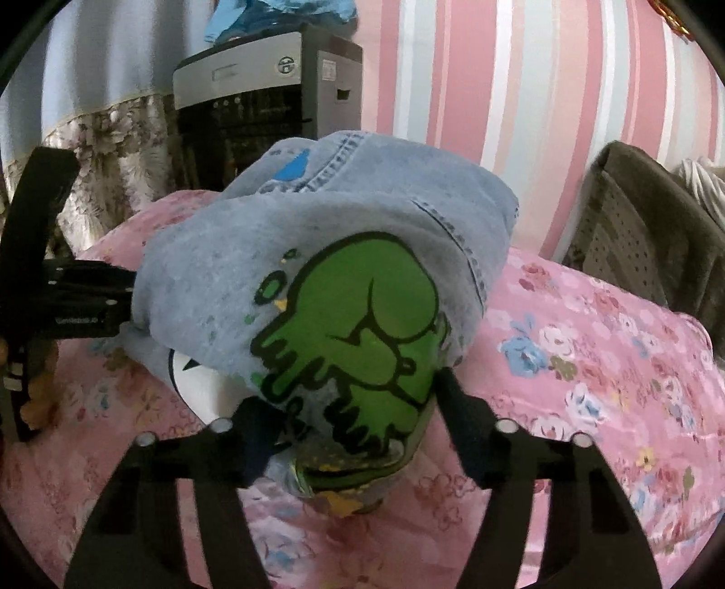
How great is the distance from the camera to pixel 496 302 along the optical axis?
221 mm

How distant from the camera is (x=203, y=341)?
88mm

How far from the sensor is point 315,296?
0.296 ft

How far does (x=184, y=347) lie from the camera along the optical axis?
0.09m

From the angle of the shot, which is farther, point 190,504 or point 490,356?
point 490,356

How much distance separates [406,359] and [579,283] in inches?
10.93

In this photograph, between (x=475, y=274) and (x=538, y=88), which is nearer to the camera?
(x=475, y=274)

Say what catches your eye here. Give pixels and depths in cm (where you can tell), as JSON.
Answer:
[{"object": "grey-and-black appliance", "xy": [253, 99], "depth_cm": 38.2}, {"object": "floral curtain", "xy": [118, 149]}, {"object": "brown chair", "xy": [643, 217]}, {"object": "bundled grey-blue denim garment", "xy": [326, 253], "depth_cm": 9.6}, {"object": "pink-and-white striped wall", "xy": [521, 90], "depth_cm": 44.6}, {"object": "pink floral bedspread", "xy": [589, 362], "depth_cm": 16.8}]

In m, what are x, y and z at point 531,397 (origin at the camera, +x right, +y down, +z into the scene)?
(0.111, 0.065, 0.152)

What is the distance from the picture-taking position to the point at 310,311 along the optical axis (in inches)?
3.48

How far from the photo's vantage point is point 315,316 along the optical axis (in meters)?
0.09

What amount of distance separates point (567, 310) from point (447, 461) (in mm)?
191

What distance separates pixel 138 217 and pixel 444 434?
52.9cm

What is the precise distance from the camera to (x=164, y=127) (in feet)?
1.62

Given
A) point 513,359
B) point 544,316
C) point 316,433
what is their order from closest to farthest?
point 316,433
point 513,359
point 544,316

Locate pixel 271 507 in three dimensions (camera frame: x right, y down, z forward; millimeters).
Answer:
(-44, 100, 101)

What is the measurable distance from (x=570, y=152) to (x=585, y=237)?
23.2 centimetres

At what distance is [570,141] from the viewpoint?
1.539 feet
